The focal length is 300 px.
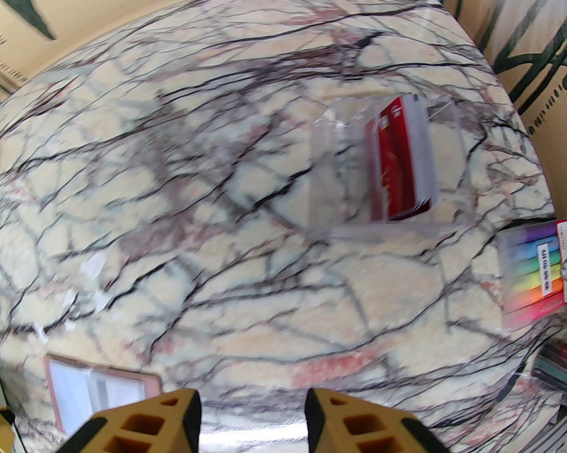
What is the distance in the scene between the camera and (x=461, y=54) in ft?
0.924

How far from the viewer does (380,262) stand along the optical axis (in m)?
0.236

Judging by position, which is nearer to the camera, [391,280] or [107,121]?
[391,280]

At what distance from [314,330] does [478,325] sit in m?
0.155

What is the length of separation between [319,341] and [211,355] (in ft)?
0.292

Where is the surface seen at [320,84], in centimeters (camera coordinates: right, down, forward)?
(4.0, -14.2, 27.7)

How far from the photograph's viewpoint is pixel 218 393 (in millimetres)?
220

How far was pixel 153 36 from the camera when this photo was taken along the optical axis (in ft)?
1.047

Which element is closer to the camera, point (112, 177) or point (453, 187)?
point (453, 187)

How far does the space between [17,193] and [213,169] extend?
298 millimetres

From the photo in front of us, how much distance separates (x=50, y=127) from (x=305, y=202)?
35.9 cm

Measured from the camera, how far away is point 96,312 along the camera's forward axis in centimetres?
24.2

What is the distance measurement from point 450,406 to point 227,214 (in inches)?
10.74

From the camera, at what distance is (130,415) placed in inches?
2.33

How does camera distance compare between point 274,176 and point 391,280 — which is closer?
point 391,280

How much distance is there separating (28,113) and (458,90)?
0.609m

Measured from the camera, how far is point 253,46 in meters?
0.296

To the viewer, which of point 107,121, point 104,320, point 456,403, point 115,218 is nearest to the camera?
point 456,403

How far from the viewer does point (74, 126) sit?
0.295m

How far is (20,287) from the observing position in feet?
0.831

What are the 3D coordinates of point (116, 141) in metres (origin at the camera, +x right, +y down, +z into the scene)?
(-0.180, -0.094, 0.282)

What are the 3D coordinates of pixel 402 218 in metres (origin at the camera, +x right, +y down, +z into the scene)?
(0.081, -0.005, 0.195)

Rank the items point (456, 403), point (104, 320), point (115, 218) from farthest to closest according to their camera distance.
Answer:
point (115, 218), point (104, 320), point (456, 403)
